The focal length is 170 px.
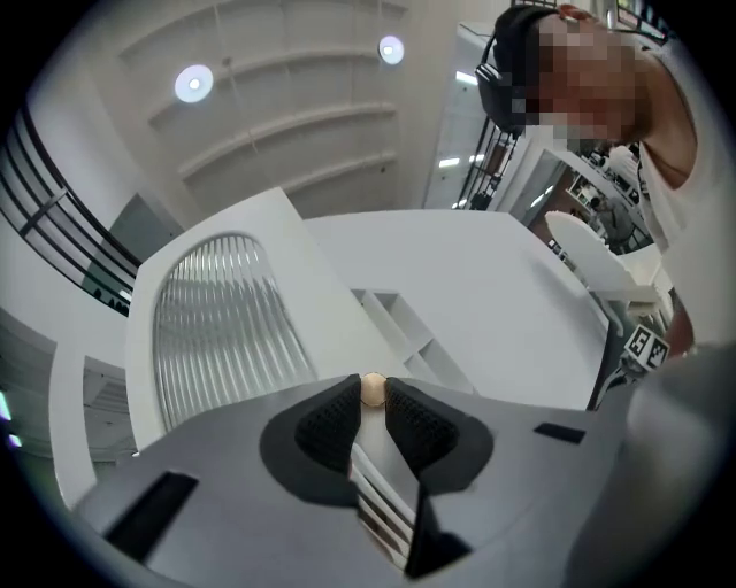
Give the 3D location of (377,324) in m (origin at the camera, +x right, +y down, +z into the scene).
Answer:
(0.031, 0.133, 0.675)

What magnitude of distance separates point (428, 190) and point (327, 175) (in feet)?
9.901

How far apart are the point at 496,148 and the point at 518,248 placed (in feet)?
11.709

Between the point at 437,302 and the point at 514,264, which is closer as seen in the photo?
the point at 437,302

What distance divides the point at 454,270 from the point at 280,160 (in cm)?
445.2

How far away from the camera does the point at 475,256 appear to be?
1.234 m

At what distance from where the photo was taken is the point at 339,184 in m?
4.324

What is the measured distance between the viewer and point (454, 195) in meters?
5.102

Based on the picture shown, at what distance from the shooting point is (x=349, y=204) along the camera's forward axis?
4937 mm

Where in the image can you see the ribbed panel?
[220,334]

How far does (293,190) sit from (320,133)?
4.990 feet

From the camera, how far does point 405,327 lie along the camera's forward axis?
36.01 inches

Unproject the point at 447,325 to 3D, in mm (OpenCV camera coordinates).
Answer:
(423, 189, 886)

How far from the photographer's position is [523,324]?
88.0cm

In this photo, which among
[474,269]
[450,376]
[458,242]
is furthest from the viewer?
[458,242]

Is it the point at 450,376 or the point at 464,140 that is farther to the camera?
the point at 464,140

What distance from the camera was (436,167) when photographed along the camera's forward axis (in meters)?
4.198

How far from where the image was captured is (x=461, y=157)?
415.4 cm
